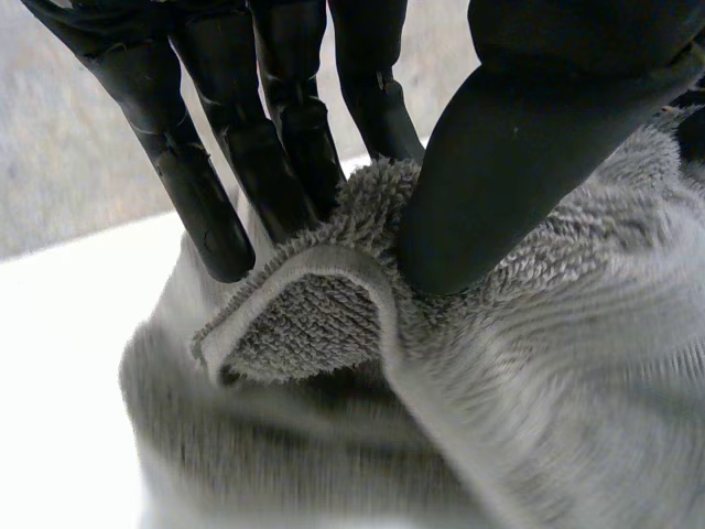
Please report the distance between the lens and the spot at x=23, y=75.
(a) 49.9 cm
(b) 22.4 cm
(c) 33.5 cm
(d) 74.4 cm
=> a
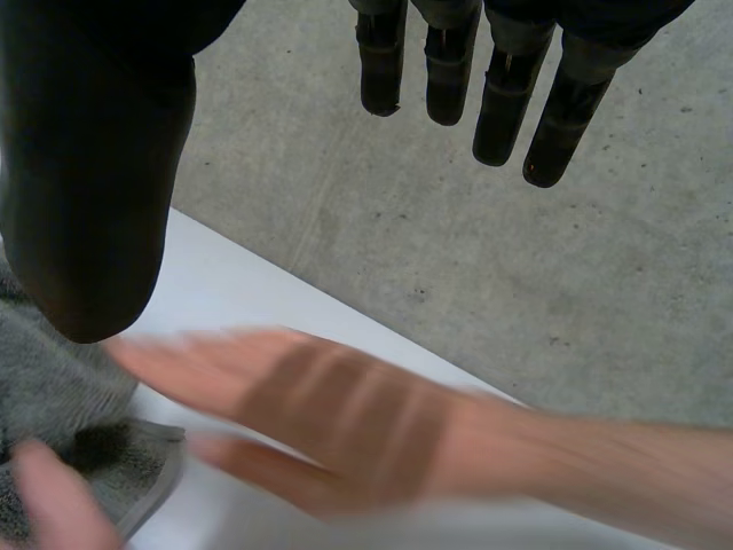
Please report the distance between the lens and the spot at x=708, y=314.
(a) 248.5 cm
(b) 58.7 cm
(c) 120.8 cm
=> b
